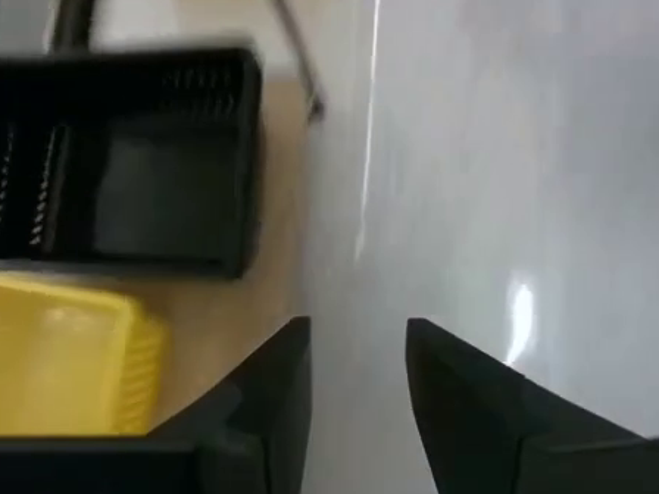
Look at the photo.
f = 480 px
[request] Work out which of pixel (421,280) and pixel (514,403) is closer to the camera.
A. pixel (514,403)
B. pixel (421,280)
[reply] A
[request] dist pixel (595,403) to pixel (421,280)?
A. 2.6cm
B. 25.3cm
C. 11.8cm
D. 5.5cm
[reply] C
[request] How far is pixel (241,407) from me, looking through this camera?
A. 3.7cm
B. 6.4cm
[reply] B
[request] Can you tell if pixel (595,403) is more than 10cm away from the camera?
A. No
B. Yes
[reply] B
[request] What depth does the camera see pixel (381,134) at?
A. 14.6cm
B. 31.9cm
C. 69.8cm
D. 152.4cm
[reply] B
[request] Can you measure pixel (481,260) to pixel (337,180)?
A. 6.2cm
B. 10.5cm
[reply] B
